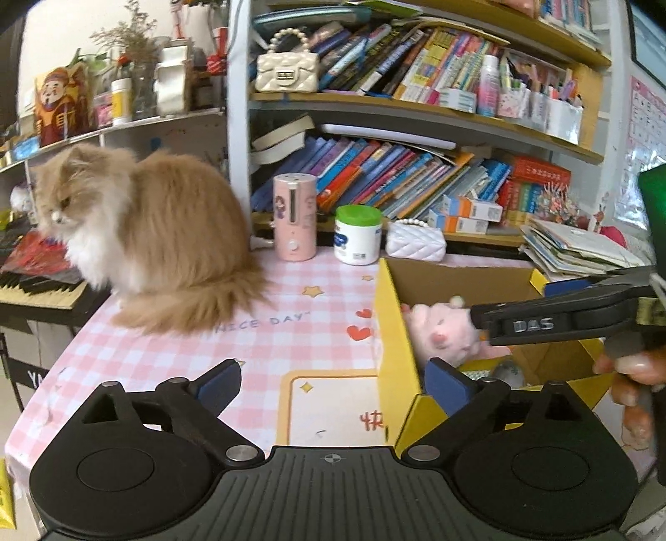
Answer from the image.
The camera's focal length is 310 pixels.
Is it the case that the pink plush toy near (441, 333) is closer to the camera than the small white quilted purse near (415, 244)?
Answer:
yes
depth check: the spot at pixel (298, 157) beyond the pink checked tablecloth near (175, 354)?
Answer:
yes
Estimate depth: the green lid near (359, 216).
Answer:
0.584 metres
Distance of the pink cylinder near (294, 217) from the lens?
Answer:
0.567 metres
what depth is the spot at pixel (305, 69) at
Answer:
0.500 metres
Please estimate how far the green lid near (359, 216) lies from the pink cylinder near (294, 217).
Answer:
0.123 metres
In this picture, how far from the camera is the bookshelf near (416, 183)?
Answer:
0.705 metres
